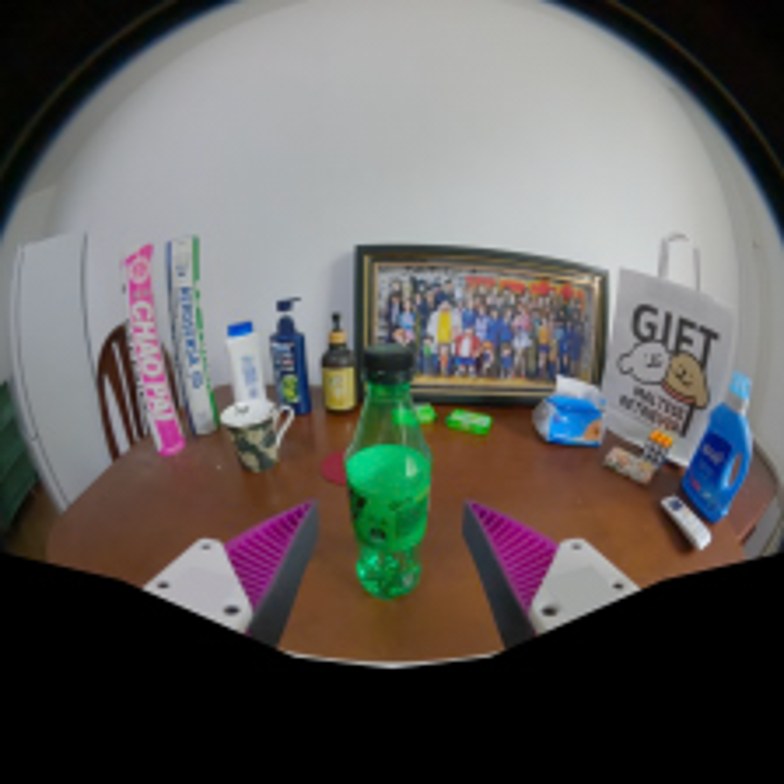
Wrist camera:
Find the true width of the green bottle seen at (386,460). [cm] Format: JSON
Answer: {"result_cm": 5.5}
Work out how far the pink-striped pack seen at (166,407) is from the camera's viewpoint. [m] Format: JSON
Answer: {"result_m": 0.443}
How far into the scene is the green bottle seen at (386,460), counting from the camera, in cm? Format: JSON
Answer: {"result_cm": 19.5}
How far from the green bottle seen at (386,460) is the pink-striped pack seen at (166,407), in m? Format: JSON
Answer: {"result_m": 0.477}
